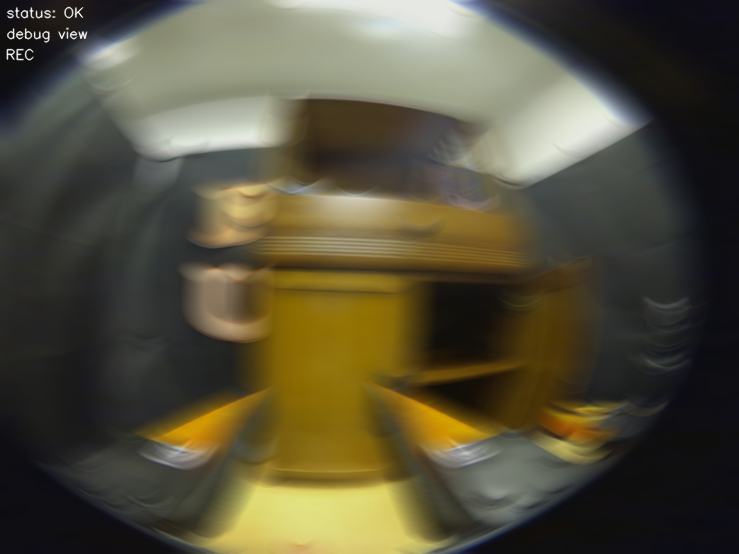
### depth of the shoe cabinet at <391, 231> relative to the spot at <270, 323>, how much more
5.9 cm

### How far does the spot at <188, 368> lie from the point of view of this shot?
68.0 cm

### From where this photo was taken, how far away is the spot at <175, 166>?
73.5 cm

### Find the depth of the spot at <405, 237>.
42.1 cm

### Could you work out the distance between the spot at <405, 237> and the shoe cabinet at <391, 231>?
2.7 cm

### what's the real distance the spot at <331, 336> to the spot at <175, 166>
109.1 cm

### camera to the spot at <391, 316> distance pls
40.5 cm

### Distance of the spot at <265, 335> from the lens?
35.2 cm

